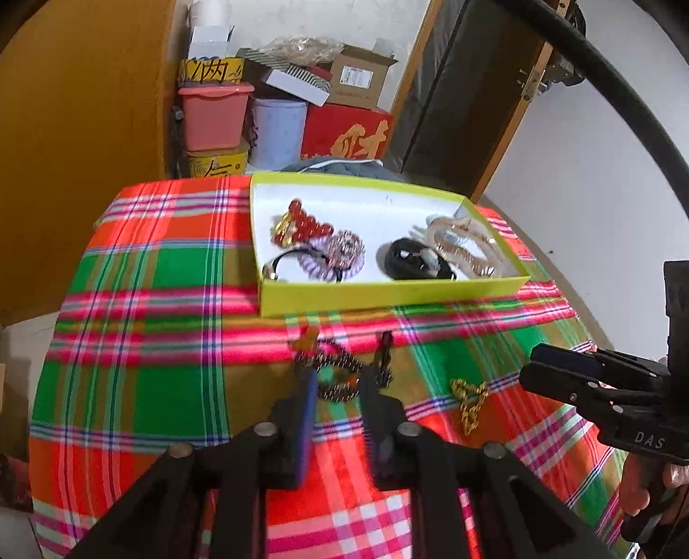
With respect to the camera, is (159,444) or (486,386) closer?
(159,444)

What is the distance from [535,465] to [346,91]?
114.9cm

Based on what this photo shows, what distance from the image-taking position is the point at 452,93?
149.0cm

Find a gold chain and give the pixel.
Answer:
(469, 402)

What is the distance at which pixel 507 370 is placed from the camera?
0.673ft

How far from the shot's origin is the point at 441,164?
1963 mm

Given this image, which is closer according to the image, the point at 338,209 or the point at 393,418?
the point at 393,418

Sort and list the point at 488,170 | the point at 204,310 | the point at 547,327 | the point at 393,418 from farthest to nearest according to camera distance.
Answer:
1. the point at 488,170
2. the point at 547,327
3. the point at 204,310
4. the point at 393,418

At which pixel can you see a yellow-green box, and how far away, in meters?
[389, 293], 0.203 meters

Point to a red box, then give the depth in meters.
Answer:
(347, 133), 1.036 meters

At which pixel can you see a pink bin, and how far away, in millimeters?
(215, 114), 649 millimeters

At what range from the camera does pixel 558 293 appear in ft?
1.09

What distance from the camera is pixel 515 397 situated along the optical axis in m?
0.19

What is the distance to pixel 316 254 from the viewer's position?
22.2cm

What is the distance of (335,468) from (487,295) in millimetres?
220

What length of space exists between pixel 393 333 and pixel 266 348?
9.2 centimetres

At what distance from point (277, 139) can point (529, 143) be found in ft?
5.41

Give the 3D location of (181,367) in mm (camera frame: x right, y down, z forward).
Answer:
(-98, 51, 143)

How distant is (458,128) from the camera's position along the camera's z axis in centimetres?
173.8

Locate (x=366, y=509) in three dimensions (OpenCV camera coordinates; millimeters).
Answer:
(12, 122, 113)

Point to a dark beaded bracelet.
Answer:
(338,375)

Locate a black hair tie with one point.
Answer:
[412,258]

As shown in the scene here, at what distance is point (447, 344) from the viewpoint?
20.9 cm
